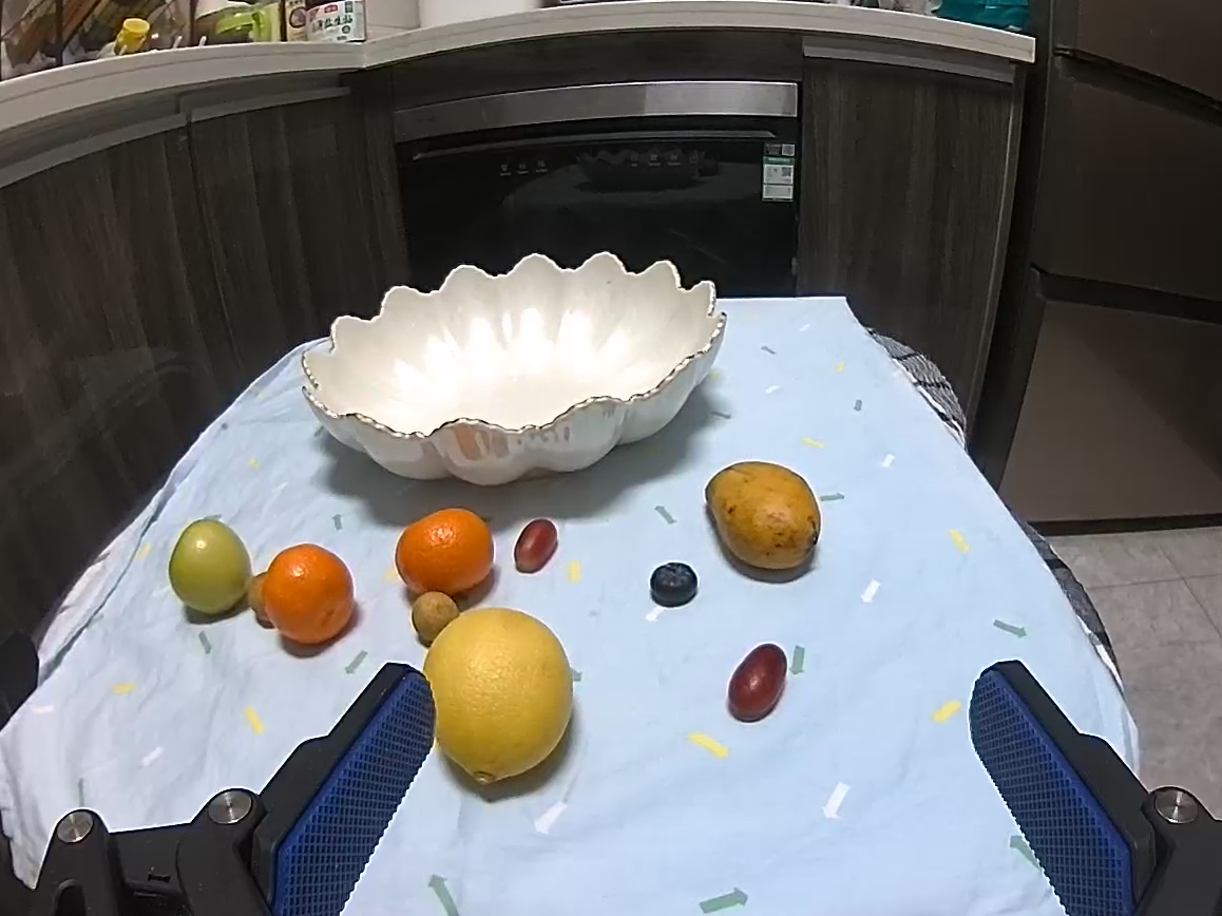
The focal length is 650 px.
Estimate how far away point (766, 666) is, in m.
0.238
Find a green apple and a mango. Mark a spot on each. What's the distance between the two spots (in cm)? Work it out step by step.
Green apple: at (210, 567), depth ≈ 24.9 cm
Mango: at (762, 517), depth ≈ 28.9 cm
Gap across the image ≈ 26.8 cm
Depth gap = 28.9 - 24.9 = 4.0 cm
Straight-line distance = sqrt(gap across the image^2 + depth gap^2) = sqrt(26.8^2 + 4.0^2) = 27.1 cm
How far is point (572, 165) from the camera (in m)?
0.828
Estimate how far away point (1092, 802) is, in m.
0.065
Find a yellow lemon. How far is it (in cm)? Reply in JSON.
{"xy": [498, 693], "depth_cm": 19.2}
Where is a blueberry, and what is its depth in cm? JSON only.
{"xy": [674, 583], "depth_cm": 28.5}
